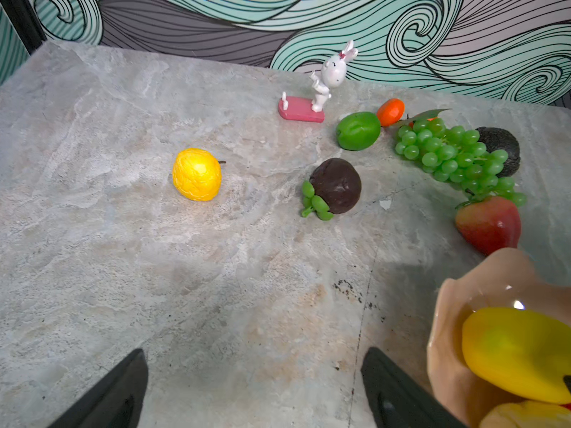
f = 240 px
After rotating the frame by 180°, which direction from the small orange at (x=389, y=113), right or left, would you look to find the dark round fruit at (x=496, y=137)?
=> left
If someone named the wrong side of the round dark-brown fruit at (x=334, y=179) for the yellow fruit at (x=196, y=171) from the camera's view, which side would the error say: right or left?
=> right
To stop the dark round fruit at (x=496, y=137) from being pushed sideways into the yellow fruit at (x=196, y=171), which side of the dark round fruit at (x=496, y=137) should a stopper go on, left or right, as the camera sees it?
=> left
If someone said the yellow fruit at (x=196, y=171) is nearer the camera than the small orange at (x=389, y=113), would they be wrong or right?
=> right
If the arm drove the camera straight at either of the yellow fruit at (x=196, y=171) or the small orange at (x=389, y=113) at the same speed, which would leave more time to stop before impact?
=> the small orange
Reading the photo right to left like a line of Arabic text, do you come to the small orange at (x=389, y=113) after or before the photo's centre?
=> before
